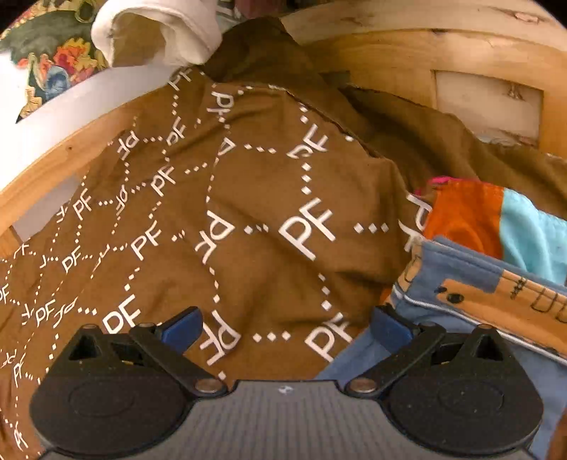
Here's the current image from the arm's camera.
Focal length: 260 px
Input: depth of point (193, 87) relative to point (361, 200), how much more
Give it in cm. A rough figure will do. Just the number.
Output: 10
Input: For this image, determine the depth of the brown cloth @ (248, 212). Give it in cm. A rough figure will do. Just the number.
Output: 17
Input: Does point (290, 21) sit beyond the 70 cm mark from the camera?
Output: Nope.
Input: What's the distance to point (217, 344) from the camera position? Give it in cm. A rough figure will do. Just the number.
Output: 16
Input: Does the gap between the lens and point (99, 197) exceed 59 cm?
Output: Nope.
Input: What's the range from the camera to point (368, 205)? Give it in cm. A rough figure will do. Just the number.
Output: 15
Input: Is point (145, 226) less than 10 cm away from where the picture was taken?
Output: Nope.
